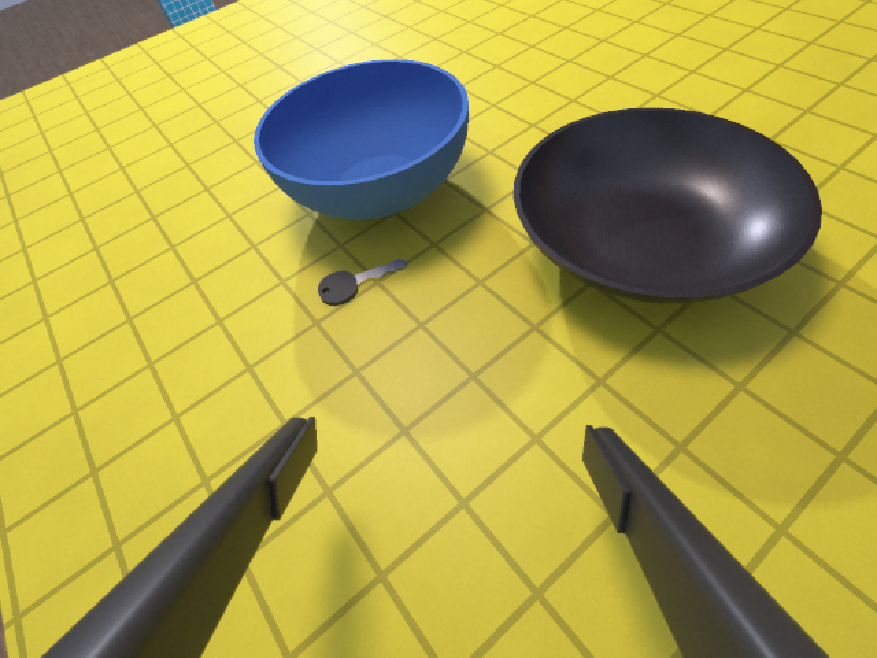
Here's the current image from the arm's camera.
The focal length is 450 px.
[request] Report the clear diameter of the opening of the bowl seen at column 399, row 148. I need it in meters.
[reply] 0.110 m
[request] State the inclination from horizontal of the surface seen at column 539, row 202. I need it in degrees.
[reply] 46 degrees
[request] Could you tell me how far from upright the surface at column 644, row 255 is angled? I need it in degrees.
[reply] 90 degrees
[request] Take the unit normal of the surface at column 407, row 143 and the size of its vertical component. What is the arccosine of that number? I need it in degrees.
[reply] 36 degrees
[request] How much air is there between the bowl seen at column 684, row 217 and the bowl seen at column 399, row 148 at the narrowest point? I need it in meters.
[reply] 0.032 m
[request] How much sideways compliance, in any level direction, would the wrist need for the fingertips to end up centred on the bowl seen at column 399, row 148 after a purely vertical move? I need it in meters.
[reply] 0.182 m
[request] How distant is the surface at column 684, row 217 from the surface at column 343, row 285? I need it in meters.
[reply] 0.178 m
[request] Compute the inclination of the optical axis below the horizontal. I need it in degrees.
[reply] 55 degrees
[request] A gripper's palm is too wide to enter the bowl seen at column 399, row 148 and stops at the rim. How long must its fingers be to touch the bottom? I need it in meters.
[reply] 0.044 m
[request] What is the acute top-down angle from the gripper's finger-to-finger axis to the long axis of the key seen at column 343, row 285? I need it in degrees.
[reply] 13 degrees
